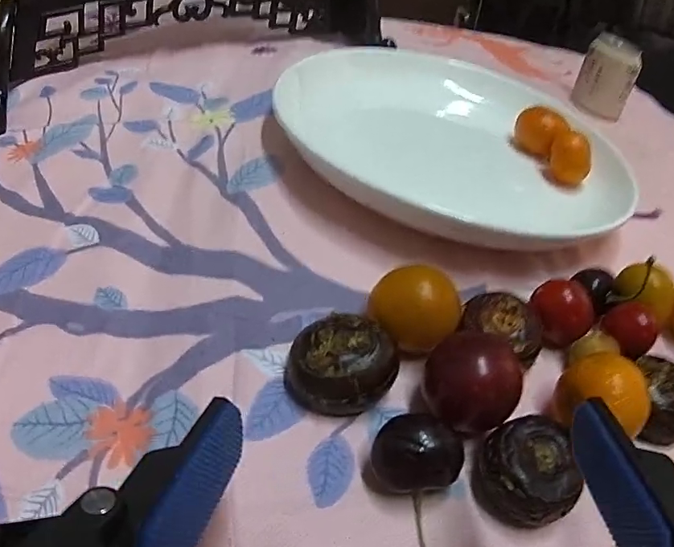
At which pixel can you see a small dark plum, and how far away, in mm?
[416,451], 148 mm

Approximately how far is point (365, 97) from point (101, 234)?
0.228m

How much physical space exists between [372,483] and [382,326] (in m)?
0.060

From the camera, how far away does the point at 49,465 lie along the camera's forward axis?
0.144 metres

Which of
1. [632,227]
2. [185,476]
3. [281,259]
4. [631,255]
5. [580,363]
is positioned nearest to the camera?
[185,476]

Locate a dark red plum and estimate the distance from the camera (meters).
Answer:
(474,381), 0.163 meters

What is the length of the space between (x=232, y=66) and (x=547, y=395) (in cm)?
37.1

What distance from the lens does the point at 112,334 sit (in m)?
0.191

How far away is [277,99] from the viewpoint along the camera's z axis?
28.5 cm

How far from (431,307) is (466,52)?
0.485 m

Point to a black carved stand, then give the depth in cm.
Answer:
(200, 0), 40.1 cm

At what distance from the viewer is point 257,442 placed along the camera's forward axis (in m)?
0.165

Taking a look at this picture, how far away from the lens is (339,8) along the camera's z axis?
0.479 metres

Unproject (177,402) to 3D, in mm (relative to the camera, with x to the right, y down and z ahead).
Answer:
(-60, 47, 173)

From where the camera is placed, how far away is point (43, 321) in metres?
0.189

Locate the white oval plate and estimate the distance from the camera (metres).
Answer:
(404, 139), 0.336 metres

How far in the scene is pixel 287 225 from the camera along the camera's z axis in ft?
0.834

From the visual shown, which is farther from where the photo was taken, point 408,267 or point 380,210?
point 380,210

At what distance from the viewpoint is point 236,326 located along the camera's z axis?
0.665 feet

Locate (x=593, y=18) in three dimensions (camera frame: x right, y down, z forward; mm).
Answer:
(655, -684, 1051)

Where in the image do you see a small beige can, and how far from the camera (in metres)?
(605,73), 0.448 metres

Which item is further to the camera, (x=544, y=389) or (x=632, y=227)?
(x=632, y=227)
